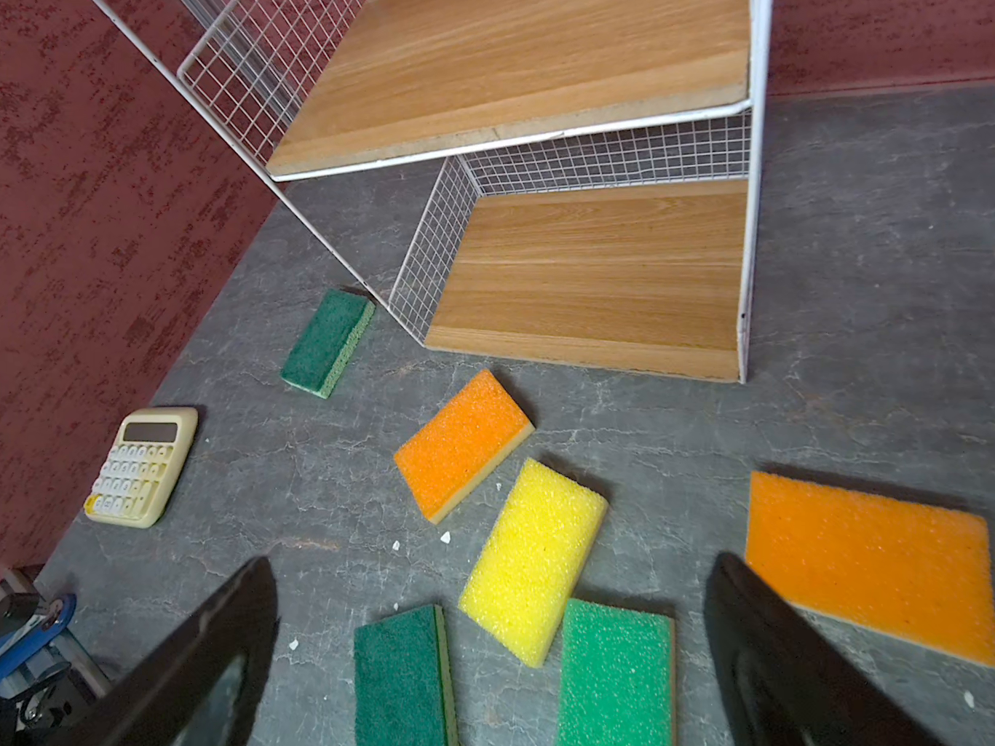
Question: Is it wrong to say that the orange sponge at 886,564 sits right of the dark green sponge at 406,725 from the camera's point of view?
Answer: no

Question: Does a band rising from the image's bottom edge touch the dark green sponge at 406,725 before it touches the orange sponge at 886,564?
Answer: yes

Question: Sweeping a ruler's edge top-to-bottom across the picture, which object does it meet first, the dark green sponge at 406,725 or the yellow sponge at 532,558?
Answer: the yellow sponge

Question: Does hugging the right side of the frame give more or less clearance from the orange sponge at 886,564 than hugging the left side?
Answer: less

